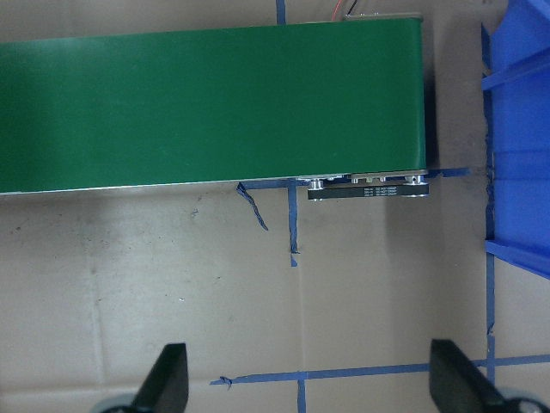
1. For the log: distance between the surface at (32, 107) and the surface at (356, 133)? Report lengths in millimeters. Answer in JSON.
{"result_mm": 326}
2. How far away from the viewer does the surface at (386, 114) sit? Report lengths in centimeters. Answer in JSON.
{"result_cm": 40.3}
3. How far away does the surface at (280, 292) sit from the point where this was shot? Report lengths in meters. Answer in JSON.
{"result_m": 0.490}
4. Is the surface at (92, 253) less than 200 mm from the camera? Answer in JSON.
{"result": false}
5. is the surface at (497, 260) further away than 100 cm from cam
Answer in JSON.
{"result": false}
